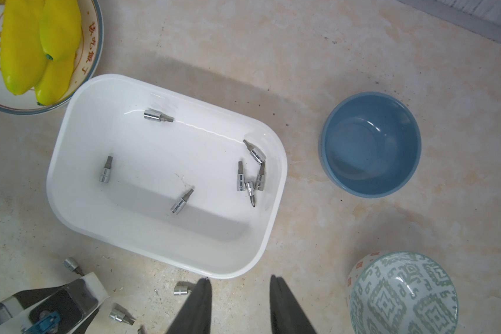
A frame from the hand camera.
You're trying to reach the blue bowl at (372,147). Move left or right? -> right
Report the distance the blue bowl at (372,147) lies ahead of the fingertips along the gripper's heading. (Unit: cm) Round it. Spell it out. -> nineteen centimetres
Along the hand's own axes, what displacement gets it to the grey-patterned bowl at (402,293) in cm? Round it. Spell it out. -> twenty-one centimetres right, sixteen centimetres down and ten centimetres forward
